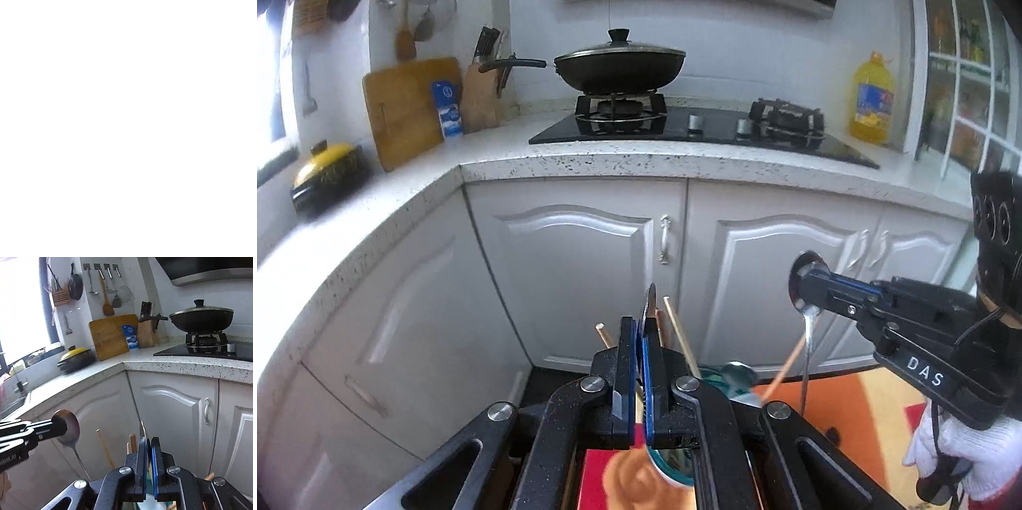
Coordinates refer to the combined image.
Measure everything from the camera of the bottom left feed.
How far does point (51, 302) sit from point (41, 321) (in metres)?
0.183

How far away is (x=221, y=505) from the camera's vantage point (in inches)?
1.38

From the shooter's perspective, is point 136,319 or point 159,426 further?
point 136,319

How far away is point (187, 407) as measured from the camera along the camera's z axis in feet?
1.657

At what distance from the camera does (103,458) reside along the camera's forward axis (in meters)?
0.693

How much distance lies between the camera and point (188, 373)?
1.399ft

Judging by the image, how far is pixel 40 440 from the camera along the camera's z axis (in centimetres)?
13.4

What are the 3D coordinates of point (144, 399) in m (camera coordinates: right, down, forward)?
(0.089, 0.081, 0.705)

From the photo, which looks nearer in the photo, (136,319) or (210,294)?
(210,294)

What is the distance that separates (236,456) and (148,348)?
0.819 m

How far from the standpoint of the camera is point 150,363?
54.5 centimetres

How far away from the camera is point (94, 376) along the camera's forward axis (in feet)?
1.971

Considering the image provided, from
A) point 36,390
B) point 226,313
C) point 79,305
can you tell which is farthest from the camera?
point 79,305

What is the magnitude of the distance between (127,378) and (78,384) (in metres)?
0.266

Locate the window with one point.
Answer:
[4, 309]

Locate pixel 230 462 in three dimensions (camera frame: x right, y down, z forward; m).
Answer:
(0.418, 0.310, 0.405)

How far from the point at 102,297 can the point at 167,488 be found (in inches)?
42.46

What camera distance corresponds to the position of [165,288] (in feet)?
3.004
